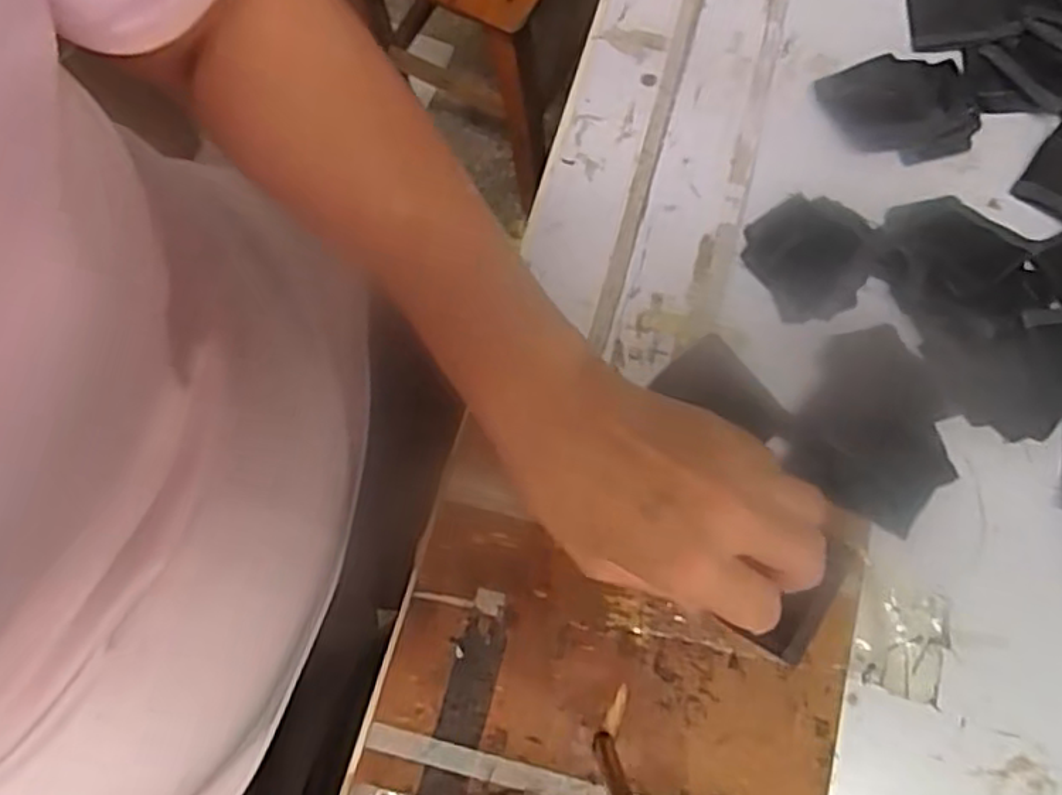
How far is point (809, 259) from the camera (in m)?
0.388
